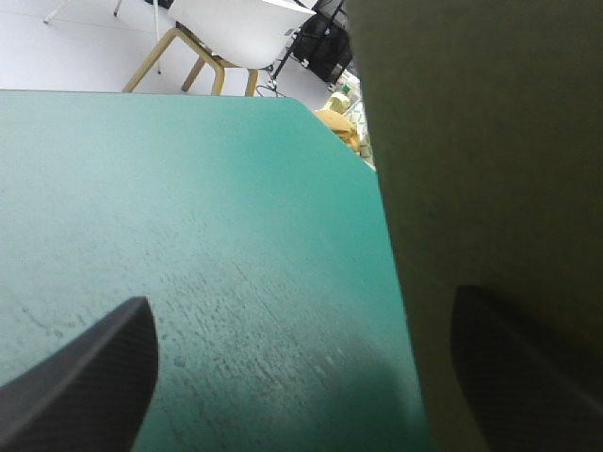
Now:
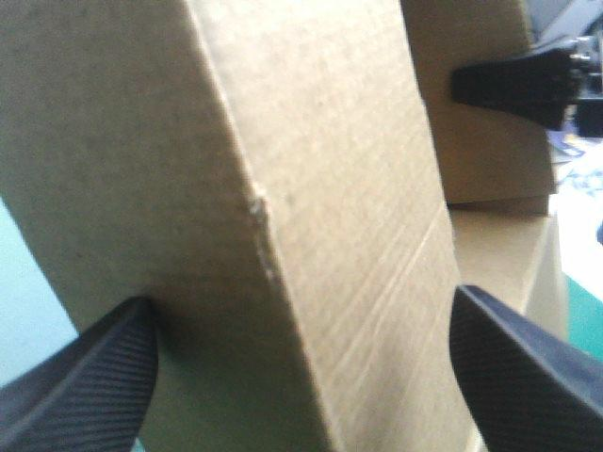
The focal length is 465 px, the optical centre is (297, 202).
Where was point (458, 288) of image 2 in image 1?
moved
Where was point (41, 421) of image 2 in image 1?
on the gripper
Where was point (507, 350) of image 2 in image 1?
on the gripper
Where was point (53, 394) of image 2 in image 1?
on the gripper
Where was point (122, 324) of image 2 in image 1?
on the gripper
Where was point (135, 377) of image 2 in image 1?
on the gripper
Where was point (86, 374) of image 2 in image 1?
on the gripper
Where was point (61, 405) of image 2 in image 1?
on the gripper
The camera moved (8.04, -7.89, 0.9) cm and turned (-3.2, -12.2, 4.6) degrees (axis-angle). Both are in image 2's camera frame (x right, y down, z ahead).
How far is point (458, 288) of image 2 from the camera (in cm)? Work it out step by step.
Same point in image 1: it moved, so can't triangulate
Depth by eye ≈ 11.6 cm
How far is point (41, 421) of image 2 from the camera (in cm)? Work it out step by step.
Same point in image 1: it moves with the camera, so can't triangulate
Depth by eye ≈ 7.0 cm
